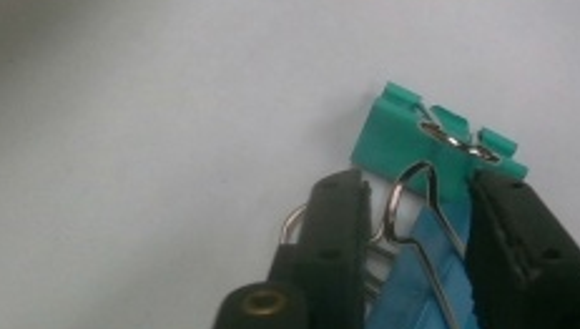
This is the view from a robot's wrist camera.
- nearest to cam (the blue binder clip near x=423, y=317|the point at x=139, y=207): blue binder clip near x=423, y=317
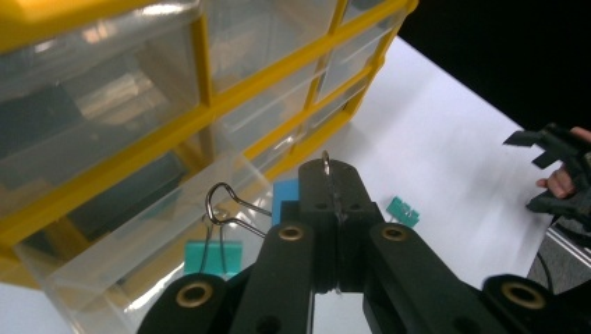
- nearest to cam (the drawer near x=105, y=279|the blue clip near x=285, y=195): blue clip
